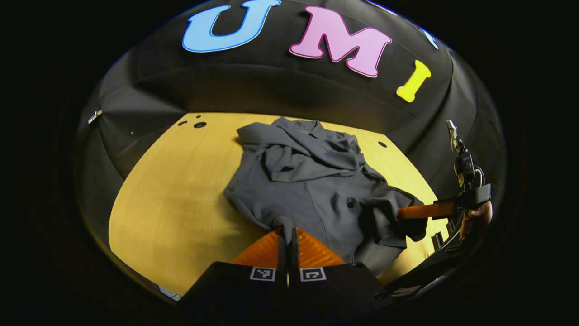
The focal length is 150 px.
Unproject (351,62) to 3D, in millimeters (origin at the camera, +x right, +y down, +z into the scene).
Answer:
(226, -424, 357)

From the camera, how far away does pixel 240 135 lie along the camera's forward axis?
0.387 m

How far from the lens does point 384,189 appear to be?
31.5 centimetres

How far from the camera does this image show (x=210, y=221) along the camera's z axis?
0.217m

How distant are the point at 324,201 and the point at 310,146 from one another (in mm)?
173

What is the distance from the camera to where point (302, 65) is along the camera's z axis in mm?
386

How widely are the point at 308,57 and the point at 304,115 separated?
0.304 metres

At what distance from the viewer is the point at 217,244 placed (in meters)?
0.188

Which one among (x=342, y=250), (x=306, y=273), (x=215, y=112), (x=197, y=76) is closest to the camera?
(x=306, y=273)

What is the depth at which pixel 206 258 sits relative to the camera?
0.526ft

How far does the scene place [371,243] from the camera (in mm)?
205

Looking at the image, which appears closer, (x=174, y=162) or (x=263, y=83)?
(x=174, y=162)

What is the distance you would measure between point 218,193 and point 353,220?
28.6 cm

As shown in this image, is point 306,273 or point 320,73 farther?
point 320,73

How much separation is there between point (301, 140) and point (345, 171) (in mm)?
152

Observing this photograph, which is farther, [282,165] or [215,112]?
[215,112]

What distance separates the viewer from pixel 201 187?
27.1cm

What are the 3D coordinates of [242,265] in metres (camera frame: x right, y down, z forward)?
(-0.029, 0.070, 0.066)

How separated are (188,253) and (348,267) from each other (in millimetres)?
245

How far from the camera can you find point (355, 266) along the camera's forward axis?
63 mm

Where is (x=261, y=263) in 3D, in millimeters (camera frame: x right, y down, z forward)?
(-19, 75, 76)

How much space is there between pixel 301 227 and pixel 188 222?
21.1cm

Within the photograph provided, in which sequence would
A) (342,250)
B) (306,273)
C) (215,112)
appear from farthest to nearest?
(215,112) → (342,250) → (306,273)
